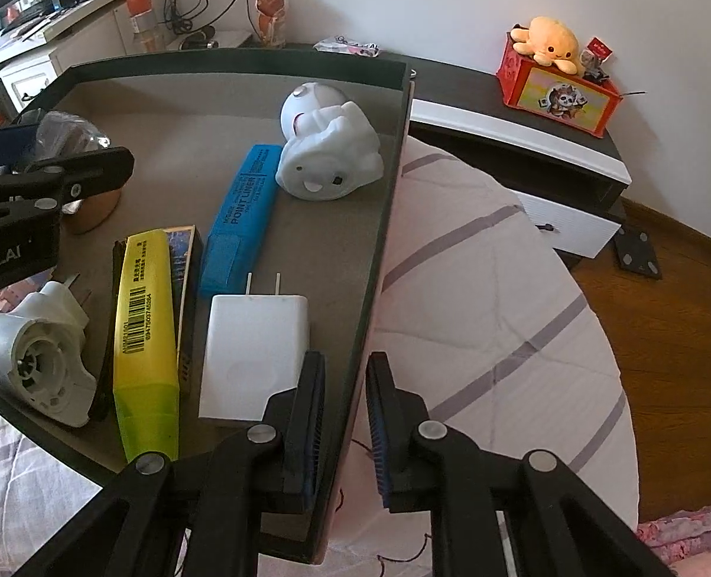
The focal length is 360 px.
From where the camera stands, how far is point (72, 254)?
0.16 meters

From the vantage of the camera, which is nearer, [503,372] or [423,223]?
[503,372]

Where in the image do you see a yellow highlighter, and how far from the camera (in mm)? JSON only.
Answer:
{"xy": [147, 335], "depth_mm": 116}

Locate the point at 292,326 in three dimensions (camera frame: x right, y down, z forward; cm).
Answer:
(-2.3, 1.4, 13.0)

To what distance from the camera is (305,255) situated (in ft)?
0.56

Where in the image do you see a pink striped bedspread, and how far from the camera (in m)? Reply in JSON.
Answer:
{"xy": [496, 282], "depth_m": 0.171}

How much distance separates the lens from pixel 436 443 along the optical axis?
0.242 ft

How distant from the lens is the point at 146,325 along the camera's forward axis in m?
0.12

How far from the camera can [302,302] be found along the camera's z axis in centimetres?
13.6

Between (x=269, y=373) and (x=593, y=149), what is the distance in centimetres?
102.0

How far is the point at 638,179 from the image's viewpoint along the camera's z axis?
3.553 ft

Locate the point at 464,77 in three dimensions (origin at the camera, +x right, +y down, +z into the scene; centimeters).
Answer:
(32.3, -60.2, 89.1)

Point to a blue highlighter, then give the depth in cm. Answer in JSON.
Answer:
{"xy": [242, 217], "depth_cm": 16.3}

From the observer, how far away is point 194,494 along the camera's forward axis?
0.06 metres

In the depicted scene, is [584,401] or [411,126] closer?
[584,401]

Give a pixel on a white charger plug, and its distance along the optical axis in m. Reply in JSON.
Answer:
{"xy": [253, 353], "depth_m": 0.124}

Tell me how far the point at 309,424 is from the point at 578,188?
1.02 m

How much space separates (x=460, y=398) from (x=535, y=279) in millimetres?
78

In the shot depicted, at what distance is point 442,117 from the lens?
0.76 metres

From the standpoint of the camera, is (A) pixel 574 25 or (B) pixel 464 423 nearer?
(B) pixel 464 423

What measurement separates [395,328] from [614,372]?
0.12 metres
